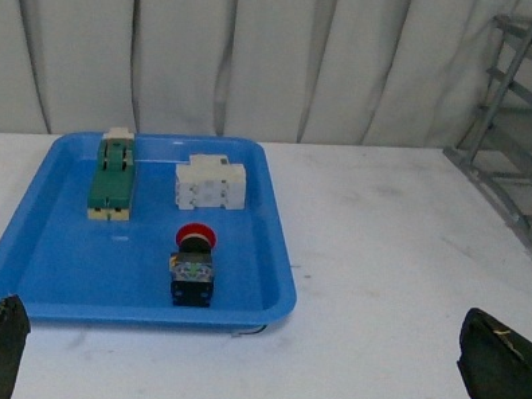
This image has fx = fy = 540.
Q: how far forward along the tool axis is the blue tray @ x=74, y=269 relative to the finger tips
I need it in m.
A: About 0.325 m, forward only.
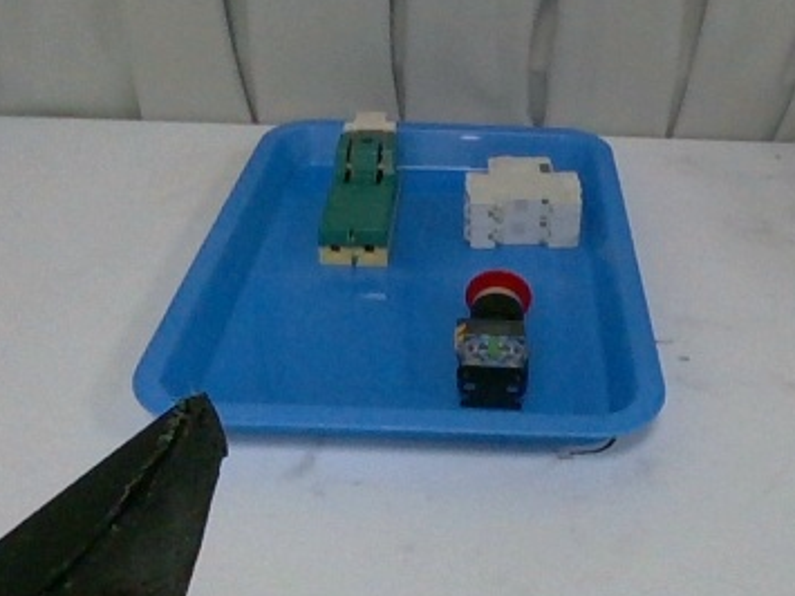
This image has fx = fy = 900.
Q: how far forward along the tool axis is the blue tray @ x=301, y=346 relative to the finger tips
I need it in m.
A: About 0.329 m, forward only.
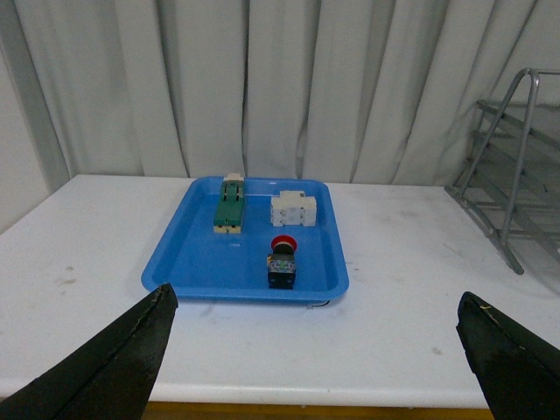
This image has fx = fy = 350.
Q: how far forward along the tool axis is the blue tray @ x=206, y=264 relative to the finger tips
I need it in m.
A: About 0.329 m, forward only.
